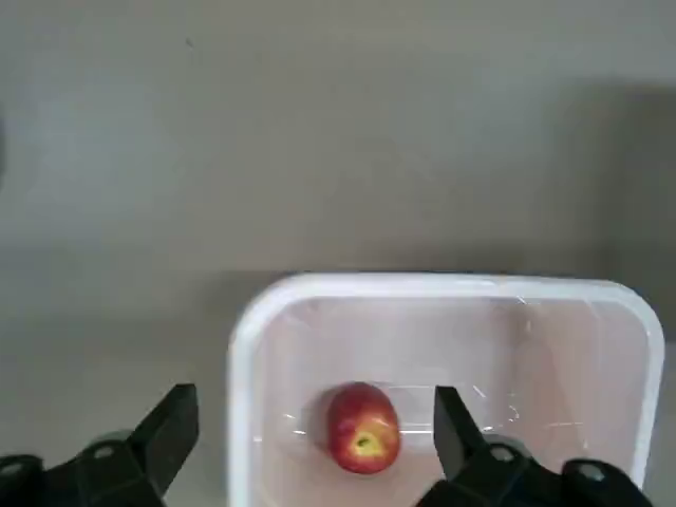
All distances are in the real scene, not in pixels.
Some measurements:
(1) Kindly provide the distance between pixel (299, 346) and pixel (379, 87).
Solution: ~27.3 cm
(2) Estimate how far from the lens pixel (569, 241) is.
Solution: ~44.5 cm
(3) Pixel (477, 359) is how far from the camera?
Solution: ~45.2 cm
